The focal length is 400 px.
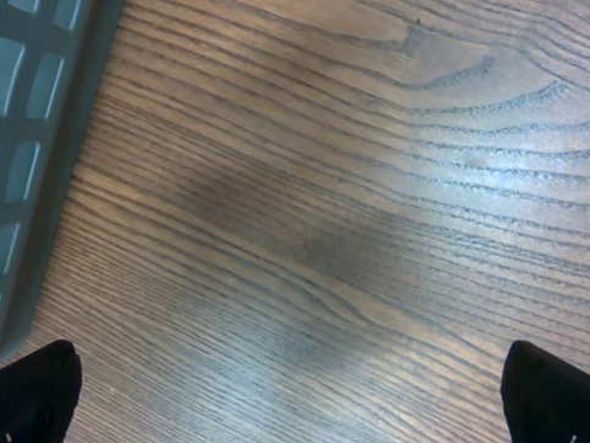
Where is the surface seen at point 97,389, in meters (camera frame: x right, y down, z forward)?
(-0.118, 0.100, 0.233)

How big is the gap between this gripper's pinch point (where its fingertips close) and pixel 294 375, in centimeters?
12.7

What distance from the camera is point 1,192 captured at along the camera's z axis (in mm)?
152

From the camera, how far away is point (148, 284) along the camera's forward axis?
21.8 cm

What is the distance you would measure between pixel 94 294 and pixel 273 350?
107 millimetres

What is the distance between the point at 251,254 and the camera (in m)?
0.21

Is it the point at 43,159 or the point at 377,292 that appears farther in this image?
the point at 377,292

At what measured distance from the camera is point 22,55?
13.6 centimetres

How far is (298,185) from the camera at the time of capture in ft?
0.65

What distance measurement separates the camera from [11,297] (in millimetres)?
188

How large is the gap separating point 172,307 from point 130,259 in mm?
35

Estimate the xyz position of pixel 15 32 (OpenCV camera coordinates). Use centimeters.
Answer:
(-9.3, -6.2, 12.9)

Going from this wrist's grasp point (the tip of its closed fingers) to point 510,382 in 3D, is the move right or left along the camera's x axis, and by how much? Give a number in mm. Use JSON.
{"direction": "right", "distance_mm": 49}

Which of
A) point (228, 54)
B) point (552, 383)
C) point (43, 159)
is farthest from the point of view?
point (228, 54)

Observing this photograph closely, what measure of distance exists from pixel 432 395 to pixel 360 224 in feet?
0.31

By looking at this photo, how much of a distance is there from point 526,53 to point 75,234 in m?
0.24

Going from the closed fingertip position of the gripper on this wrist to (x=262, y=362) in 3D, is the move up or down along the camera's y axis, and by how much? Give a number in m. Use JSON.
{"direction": "down", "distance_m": 0.042}

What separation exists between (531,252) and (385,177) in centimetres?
7.6

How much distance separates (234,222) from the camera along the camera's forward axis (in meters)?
0.21

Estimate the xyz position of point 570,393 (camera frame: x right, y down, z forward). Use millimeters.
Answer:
(49, 30, 71)

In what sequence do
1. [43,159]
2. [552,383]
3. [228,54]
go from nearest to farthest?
[552,383] → [43,159] → [228,54]

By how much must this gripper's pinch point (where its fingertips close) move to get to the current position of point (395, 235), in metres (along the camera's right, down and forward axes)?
(0.052, -0.027, 0.099)

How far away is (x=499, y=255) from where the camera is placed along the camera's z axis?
7.42 inches

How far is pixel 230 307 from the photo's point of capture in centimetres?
21.3

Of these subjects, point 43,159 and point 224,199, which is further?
point 224,199

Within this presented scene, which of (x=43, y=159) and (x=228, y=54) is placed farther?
(x=228, y=54)

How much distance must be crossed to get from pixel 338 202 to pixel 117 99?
127 millimetres
